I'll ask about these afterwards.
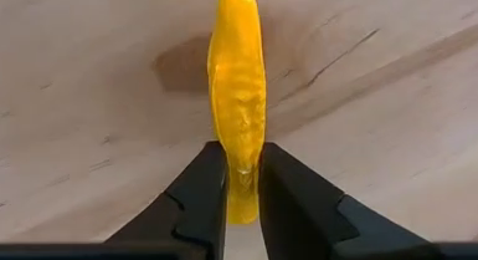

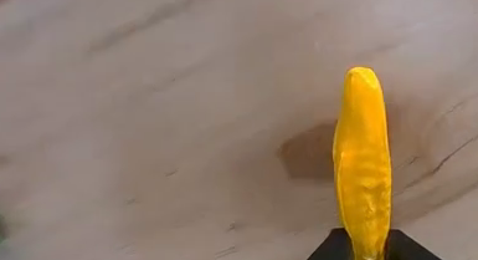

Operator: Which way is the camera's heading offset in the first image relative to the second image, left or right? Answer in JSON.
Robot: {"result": "right"}
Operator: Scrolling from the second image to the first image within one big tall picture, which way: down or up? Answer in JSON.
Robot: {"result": "down"}
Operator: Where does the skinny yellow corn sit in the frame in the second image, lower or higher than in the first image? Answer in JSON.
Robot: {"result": "lower"}
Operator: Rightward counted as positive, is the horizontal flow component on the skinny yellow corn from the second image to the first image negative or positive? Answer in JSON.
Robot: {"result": "negative"}
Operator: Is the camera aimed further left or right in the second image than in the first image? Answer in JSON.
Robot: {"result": "left"}
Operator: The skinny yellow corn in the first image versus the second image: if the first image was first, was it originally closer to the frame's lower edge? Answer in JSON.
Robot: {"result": "no"}
